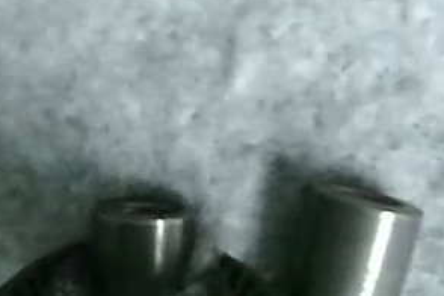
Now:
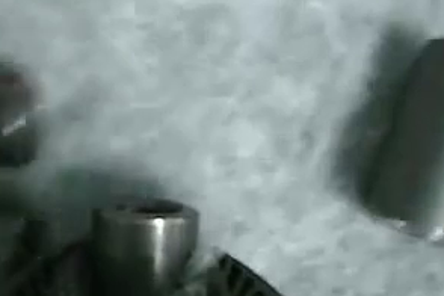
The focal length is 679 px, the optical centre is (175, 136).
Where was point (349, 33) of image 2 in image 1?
[228, 170]
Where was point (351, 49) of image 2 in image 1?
[232, 187]
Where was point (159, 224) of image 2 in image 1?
moved
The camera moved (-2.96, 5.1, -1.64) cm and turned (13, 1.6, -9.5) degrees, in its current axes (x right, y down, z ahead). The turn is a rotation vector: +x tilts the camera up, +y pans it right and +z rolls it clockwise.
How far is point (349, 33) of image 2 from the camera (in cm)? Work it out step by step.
Same point in image 1: (228, 170)
Lens distortion: small
Without the rotation = (228, 170) rotated by (-13, -1.6, 9.5) degrees = (191, 335)
Disparity in y = 335 - 33 = 302 px
Pixels from centre = 335 - 136 = 199 px
Depth = (focal length * move down - pixels from centre * move ahead) / disparity = (679 * 5.1 - 199 * (-1.64)) / 302 = (3462.9 - (-326.36)) / 302 = 3789.26 / 302 = 12.5 cm
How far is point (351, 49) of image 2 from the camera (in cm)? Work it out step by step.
Same point in image 1: (232, 187)
Lens distortion: small
Without the rotation = (232, 187) rotated by (-13, -1.6, 9.5) degrees = (192, 354)
Disparity in y = 354 - 49 = 305 px
Pixels from centre = 354 - 136 = 218 px
Depth = (focal length * move down - pixels from centre * move ahead) / disparity = (679 * 5.1 - 218 * (-1.64)) / 305 = (3462.9 - (-357.52)) / 305 = 3820.42 / 305 = 12.5 cm
